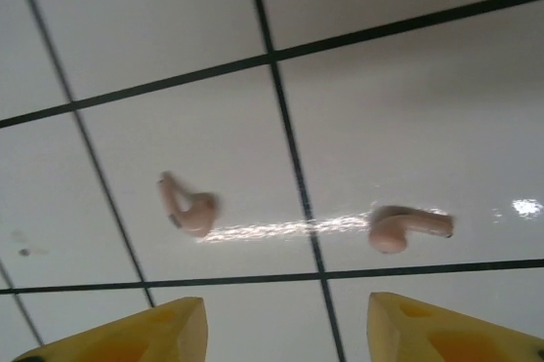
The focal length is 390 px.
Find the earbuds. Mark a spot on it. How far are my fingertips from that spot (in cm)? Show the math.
Where the fingertips would meet: at (285, 316), depth: about 9.3 cm
Earbuds: at (189, 209), depth: about 17.7 cm
Forward = object depth - fingertip depth = 17.7 - 9.3 = 8.4 cm
Right of the fingertips: about -4.2 cm
Down from the fingertips: about -1.8 cm
Total distance = sqrt(forward^2 + right^2 + down^2) = sqrt(8.4^2 + (-4.2)^2 + (-1.8)^2) = 9.6 cm
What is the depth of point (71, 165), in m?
0.193
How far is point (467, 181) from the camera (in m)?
0.148
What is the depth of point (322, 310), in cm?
18.7
